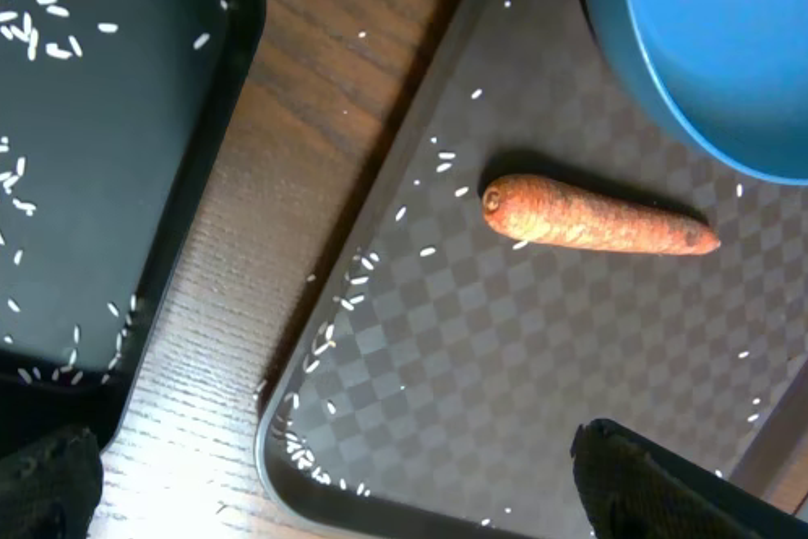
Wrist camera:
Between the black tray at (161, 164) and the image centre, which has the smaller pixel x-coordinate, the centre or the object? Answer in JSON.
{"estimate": "the object"}
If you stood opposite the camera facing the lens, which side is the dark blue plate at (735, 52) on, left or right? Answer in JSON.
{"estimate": "left"}
